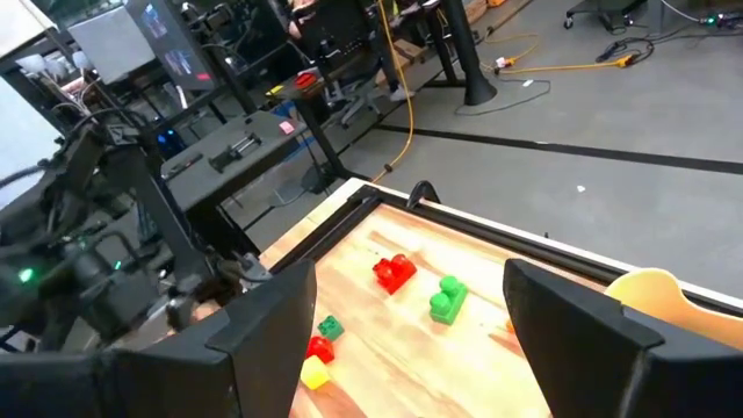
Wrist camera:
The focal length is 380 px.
Vertical direction from the tool axis to the green block near x=447, y=301 in wrist view: Down.
the green block near x=447, y=301 sideways correction: 3.4 in right.
the green block near x=447, y=301 along-axis offset from the jaw tips: 14.1 in.
